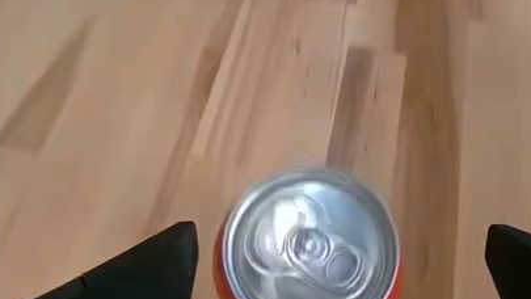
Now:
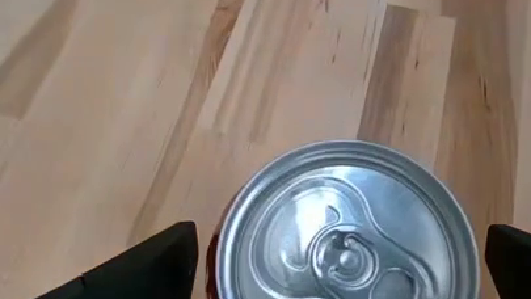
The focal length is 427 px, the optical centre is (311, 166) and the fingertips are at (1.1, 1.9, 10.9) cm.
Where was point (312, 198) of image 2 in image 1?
[287, 207]
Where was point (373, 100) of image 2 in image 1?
[339, 127]
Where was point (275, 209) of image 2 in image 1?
[262, 214]
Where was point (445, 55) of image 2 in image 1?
[398, 87]
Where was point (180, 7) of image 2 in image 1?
[171, 54]
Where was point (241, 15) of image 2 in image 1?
[225, 58]
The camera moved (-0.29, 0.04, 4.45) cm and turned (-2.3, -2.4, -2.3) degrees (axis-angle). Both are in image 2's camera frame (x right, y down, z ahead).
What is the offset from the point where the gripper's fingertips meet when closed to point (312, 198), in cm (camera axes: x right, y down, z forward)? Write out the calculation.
In image 1: (287, 207)
Lens distortion: small
With the camera's turn undone = (287, 207) rotated by (2.3, 2.4, 2.3) degrees = (304, 189)
Parallax in y = 189 − 198 = -9 px, too small to triangulate
Depth ≈ 9.0 cm
Right of the camera = (x − centre x) × depth / focal length = (312 − 311) × 9.0 / 427 = 0.0 cm
Down from the camera = (y − centre y) × depth / focal length = (198 − 166) × 9.0 / 427 = 0.7 cm
From the fingertips = (right, down, depth) − fingertips = (0.0, 0.7, 9.0) − (1.1, 1.9, 10.9) = (-1.1, -1.2, -1.9) cm
Between the fingers? maybe
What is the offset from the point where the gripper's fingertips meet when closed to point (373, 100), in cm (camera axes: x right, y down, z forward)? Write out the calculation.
In image 1: (339, 127)
Lens distortion: small
With the camera's turn undone = (339, 127) rotated by (2.3, 2.4, 2.3) degrees = (359, 111)
Parallax in x = 359 − 373 = -14 px
Pixels from centre = 359 − 311 = 48 px
Depth = (focal length × move right − pixels from centre × move ahead) / parallax = (427 × (-0.29) − 48 × 4.45) / (-14) = (-123.83 − 213.6) / (-14) = -337.43 / (-14) = 24.1 cm
Right of the camera = (x − centre x) × depth / focal length = (373 − 311) × 24.1 / 427 = 3.5 cm
Down from the camera = (y − centre y) × depth / focal length = (100 − 166) × 24.1 / 427 = -3.7 cm
From the fingertips = (right, down, depth) − fingertips = (3.5, -3.7, 24.1) − (1.1, 1.9, 10.9) = (2.4, -5.6, 13.2) cm
Between the fingers? no
